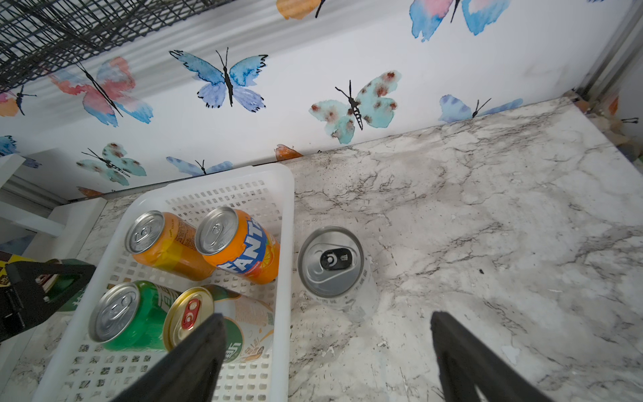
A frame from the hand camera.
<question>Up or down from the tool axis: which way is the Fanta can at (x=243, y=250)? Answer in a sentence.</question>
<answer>In the end effector's frame, pointing straight at the Fanta can at (x=243, y=250) requires the gripper to move down.</answer>
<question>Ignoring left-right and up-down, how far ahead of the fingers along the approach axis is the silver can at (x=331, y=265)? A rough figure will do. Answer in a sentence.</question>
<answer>Along where the gripper points, the separation between its tips and the silver can at (x=331, y=265) is 71 mm.</answer>
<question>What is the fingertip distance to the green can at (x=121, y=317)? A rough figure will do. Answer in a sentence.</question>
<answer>Measured from the fingertips, the green can at (x=121, y=317) is 247 mm away.</answer>
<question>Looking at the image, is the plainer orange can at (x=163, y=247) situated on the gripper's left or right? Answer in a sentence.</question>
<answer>Relative to the end effector, the plainer orange can at (x=163, y=247) falls on the left.</answer>
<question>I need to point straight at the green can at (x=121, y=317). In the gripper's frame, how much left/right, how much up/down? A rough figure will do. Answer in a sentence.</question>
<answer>Aligning the claw with the green can at (x=121, y=317) in the tool frame takes 203 mm left and 110 mm down.</answer>
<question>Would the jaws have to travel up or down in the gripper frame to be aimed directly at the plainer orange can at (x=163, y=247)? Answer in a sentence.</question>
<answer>For pointing at the plainer orange can at (x=163, y=247), the required vertical shift in the gripper's frame is down.</answer>
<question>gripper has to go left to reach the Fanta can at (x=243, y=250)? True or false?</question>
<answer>True.</answer>
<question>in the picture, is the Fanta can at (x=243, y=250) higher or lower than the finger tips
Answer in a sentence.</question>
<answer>In the picture, the Fanta can at (x=243, y=250) appears higher than the finger tips.</answer>
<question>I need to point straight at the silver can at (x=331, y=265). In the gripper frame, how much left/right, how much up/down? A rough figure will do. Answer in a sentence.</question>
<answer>The in-plane displacement from the gripper axis to the silver can at (x=331, y=265) amounts to 5 mm right and 31 mm down.</answer>
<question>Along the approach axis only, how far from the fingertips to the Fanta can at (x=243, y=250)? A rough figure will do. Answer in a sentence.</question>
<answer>Depth-wise, along the approach, the Fanta can at (x=243, y=250) lies in front of the fingers by 135 mm.</answer>
